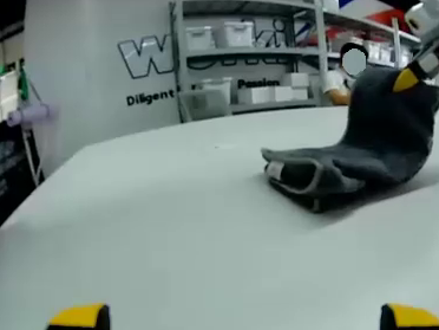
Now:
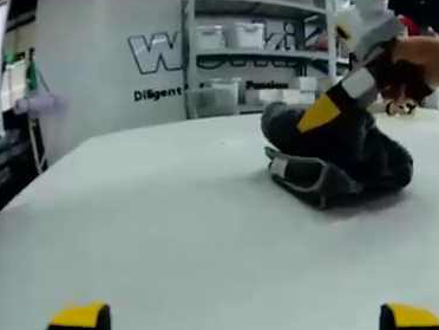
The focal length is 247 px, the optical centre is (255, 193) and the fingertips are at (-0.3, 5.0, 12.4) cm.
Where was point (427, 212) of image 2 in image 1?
[424, 207]
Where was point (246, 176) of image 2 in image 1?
[241, 180]
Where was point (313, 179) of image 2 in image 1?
[307, 180]
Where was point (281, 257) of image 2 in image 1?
[277, 262]
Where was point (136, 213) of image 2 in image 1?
[133, 225]
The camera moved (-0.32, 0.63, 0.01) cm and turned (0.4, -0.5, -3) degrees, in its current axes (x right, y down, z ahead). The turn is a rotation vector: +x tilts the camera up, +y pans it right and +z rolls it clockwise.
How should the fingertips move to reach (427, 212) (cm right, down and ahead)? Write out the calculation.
In image 1: (424, 207)
Lens distortion: too large to triangulate
Depth ≈ 24.6 cm
Right of the camera ≈ 20.9 cm
Down from the camera ≈ 2.3 cm
From the fingertips = (right, down, depth) − fingertips = (20.9, 2.3, 24.6) − (-0.3, 5.0, 12.4) = (21.2, -2.7, 12.2) cm
Between the fingers? no
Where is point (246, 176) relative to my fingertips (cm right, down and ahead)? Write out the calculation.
In image 1: (241, 180)
Lens distortion: small
Without the rotation = (241, 180) rotated by (-0.4, 0.5, 3) degrees = (244, 181)
Parallax in y = 181 − 176 = 5 px, too small to triangulate
Depth ≈ 36.4 cm
Right of the camera = (x − centre x) × depth ÷ focal length = (246 − 255) × 36.4 ÷ 247 = -1.3 cm
Down from the camera = (y − centre y) × depth ÷ focal length = (176 − 193) × 36.4 ÷ 247 = -2.5 cm
From the fingertips = (right, down, depth) − fingertips = (-1.3, -2.5, 36.4) − (-0.3, 5.0, 12.4) = (-1.0, -7.5, 24.0) cm
Between the fingers? no
